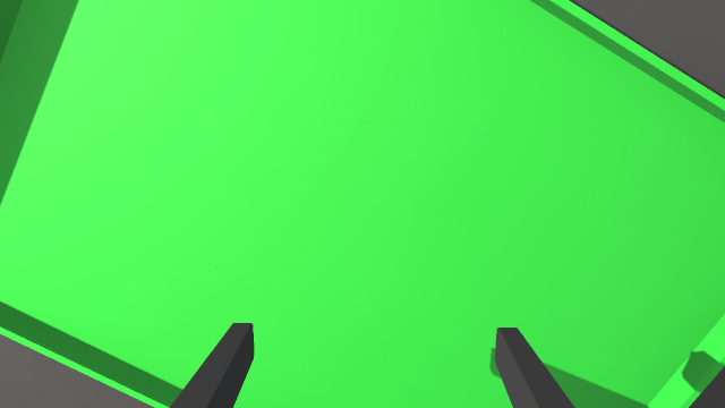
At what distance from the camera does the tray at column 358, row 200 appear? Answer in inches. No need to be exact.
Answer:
Approx. 7 inches
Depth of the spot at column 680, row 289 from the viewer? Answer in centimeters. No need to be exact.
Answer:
Approx. 20 centimeters
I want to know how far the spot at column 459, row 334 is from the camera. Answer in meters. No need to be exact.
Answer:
Approx. 0.20 meters
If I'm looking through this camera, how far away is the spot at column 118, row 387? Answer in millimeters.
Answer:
Approx. 199 millimeters
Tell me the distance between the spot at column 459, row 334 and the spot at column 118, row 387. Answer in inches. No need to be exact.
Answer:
Approx. 5 inches
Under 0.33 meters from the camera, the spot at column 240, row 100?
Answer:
Yes
